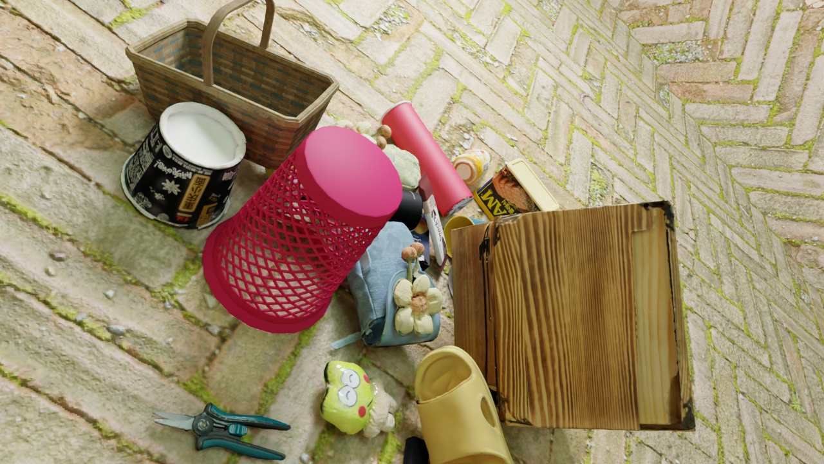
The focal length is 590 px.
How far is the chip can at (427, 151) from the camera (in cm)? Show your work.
Edges: (393, 106), (460, 209)
Real size across the line of sight ≈ 22.7 cm
Size in pixels = √((460 - 393)² + (209 - 106)²) = 123 px
Distance = focal length · real size / size in pixels = 590 · 22.7 / 123 = 108.9 cm
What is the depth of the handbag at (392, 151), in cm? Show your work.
Edges: (335, 121), (417, 186)
Real size across the line of sight ≈ 16.8 cm
Size in pixels = √((417 - 335)² + (186 - 121)²) = 105 px
Distance = focal length · real size / size in pixels = 590 · 16.8 / 105 = 94.4 cm
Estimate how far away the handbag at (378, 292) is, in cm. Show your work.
Edges: (388, 221), (387, 346)
Real size across the line of sight ≈ 17.3 cm
Size in pixels = √((388 - 387)² + (346 - 221)²) = 125 px
Distance = focal length · real size / size in pixels = 590 · 17.3 / 125 = 81.7 cm
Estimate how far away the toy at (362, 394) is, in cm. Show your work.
Edges: (320, 405), (397, 405)
Real size across the line of sight ≈ 9.6 cm
Size in pixels = 397 - 320 = 77 px
Distance = focal length · real size / size in pixels = 590 · 9.6 / 77 = 73.6 cm
